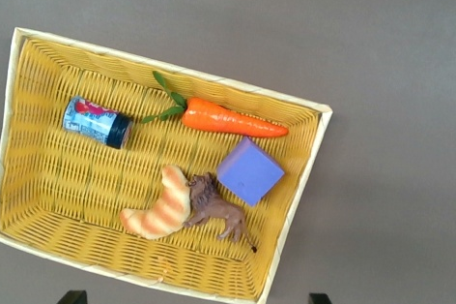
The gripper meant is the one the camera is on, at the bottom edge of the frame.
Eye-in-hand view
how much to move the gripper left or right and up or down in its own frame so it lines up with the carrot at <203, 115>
1.6 centimeters to the left and 8.6 centimeters up
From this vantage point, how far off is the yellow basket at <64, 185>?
54.3 centimeters
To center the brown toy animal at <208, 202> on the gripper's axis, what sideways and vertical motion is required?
1.1 centimeters to the left and 3.3 centimeters down
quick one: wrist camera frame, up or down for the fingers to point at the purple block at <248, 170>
up
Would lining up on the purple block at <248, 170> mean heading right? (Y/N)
Y
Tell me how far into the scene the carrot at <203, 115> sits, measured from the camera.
48.4 centimeters
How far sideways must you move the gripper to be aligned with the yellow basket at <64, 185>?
22.2 centimeters to the left
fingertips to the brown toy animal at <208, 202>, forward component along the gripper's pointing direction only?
35.2 centimeters
